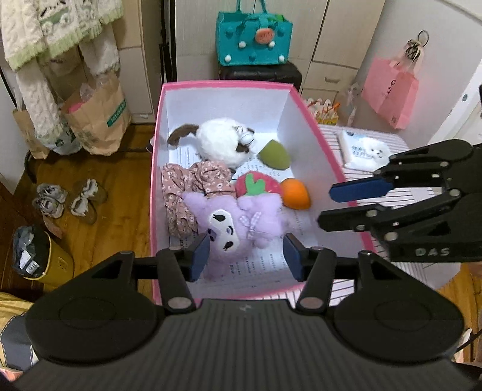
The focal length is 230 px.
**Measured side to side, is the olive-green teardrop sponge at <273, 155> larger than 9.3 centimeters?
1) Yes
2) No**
2

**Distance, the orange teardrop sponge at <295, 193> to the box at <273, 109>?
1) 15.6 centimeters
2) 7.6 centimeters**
1

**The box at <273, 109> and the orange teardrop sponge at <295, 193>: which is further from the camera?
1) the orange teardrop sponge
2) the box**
2

